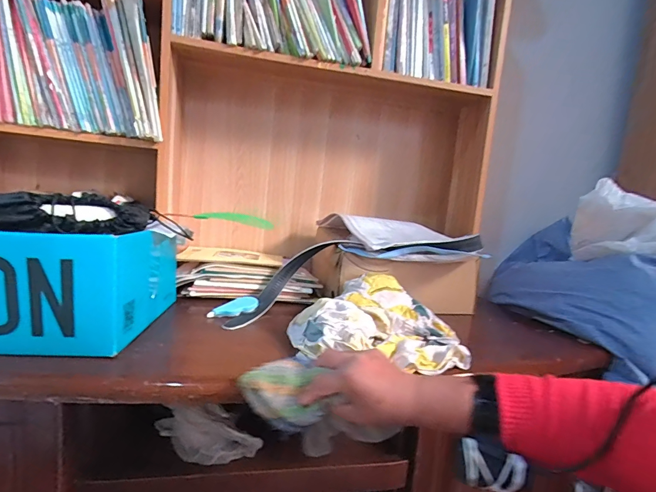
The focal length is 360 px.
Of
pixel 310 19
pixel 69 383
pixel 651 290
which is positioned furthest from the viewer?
pixel 310 19

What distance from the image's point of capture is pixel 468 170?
111.1 centimetres

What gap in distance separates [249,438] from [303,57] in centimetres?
76.2

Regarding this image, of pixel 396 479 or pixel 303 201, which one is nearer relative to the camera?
pixel 396 479

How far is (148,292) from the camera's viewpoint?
62.0 cm

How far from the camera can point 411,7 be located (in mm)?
886

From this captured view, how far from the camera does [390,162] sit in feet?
3.884

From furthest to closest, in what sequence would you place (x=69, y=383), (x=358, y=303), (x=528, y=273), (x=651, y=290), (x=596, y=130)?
(x=596, y=130), (x=528, y=273), (x=651, y=290), (x=358, y=303), (x=69, y=383)

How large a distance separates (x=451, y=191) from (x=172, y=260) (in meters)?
0.891

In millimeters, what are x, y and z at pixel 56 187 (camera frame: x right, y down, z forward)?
(-673, -145, 900)

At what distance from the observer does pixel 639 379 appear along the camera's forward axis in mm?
653

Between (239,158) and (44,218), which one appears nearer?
(44,218)

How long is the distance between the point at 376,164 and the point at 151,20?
71.5 centimetres

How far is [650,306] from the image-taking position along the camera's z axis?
0.680 metres

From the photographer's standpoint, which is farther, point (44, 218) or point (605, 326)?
point (605, 326)

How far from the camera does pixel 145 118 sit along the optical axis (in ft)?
2.377

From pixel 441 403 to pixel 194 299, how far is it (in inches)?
23.20

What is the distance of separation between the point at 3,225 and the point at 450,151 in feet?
3.437

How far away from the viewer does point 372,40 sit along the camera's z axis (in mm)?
843

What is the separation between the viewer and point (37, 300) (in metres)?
0.459

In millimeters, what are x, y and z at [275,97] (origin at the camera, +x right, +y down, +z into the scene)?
(-137, -390, 953)

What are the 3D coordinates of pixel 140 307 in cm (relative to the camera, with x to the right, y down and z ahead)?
(-29.5, 9.7, 57.2)

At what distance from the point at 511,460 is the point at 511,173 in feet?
3.410
